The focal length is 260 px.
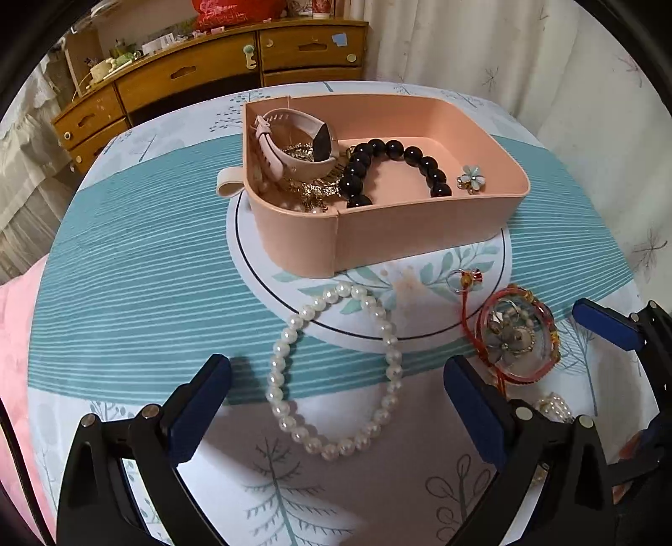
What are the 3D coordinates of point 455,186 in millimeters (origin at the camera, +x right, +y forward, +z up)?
(95, 179, 78)

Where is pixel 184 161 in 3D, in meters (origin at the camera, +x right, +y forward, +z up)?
(-0.139, 0.190, 0.114)

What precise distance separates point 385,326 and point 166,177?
21.7cm

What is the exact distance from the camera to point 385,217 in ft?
0.355

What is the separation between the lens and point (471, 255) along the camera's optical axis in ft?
0.497

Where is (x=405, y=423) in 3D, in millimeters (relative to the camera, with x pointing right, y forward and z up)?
(33, 106, -65)

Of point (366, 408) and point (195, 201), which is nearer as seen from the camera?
point (366, 408)

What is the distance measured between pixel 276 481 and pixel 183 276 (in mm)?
123

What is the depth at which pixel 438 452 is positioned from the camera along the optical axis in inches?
3.87

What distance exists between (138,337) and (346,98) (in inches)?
8.67

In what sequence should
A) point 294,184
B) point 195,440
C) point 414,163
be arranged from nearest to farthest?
point 195,440, point 294,184, point 414,163

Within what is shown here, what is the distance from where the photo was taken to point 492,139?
0.147 metres

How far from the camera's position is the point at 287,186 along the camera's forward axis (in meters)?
0.153

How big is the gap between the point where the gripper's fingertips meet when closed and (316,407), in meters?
0.031

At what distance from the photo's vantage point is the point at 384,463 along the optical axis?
3.81 inches

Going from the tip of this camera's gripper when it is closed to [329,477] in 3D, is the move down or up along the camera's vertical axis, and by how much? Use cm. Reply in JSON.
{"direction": "down", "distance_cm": 5.2}

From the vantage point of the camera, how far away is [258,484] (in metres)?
0.089

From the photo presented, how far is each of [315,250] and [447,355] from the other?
85mm

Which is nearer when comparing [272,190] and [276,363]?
[276,363]

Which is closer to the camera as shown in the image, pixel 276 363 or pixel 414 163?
pixel 276 363

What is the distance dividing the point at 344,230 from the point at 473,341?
0.294ft

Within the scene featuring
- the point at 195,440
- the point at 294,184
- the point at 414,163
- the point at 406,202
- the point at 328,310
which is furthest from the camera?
the point at 414,163

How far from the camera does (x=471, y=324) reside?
0.425ft

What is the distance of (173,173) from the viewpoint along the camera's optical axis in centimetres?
18.3

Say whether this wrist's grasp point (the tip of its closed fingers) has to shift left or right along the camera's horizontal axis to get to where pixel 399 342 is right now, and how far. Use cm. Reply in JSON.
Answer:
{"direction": "right", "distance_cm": 3.3}

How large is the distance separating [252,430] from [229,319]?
2.27 inches

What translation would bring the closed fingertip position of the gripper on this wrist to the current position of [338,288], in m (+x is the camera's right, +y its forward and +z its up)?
(0.002, 0.005, 0.033)
